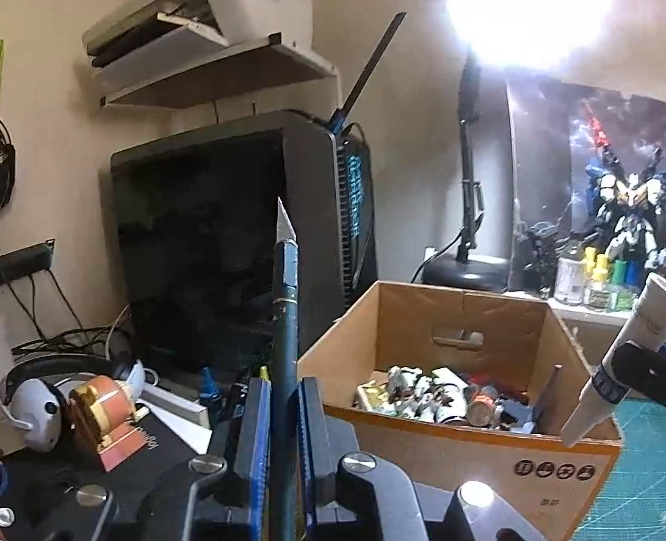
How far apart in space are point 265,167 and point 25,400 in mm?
466

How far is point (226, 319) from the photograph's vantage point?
2.079 ft

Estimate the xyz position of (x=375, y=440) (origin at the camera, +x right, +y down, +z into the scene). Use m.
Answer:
(0.032, 0.118, 0.244)

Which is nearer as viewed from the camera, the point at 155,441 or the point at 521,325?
the point at 155,441

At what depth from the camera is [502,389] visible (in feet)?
1.536

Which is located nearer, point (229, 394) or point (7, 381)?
point (7, 381)

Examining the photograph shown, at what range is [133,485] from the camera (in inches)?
12.81

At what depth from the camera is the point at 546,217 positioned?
569mm

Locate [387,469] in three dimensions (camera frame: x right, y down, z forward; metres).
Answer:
(0.013, 0.044, 0.075)

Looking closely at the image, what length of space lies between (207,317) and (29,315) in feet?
1.221

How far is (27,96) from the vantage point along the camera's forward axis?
1.748ft

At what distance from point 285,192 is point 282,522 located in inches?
18.73

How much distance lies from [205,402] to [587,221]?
737 mm

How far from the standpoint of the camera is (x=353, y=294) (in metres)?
0.576

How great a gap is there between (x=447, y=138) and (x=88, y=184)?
2.539 ft

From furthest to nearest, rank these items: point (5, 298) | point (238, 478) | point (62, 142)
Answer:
point (62, 142) > point (5, 298) > point (238, 478)

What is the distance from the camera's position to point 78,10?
584 millimetres

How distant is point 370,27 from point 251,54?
31.5 cm

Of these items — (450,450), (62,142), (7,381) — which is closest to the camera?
(450,450)

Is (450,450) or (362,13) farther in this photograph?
(362,13)

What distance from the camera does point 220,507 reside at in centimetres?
6.5

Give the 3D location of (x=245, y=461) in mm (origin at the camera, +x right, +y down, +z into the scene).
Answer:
(-19, 43, 76)

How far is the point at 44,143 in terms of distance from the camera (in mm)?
595
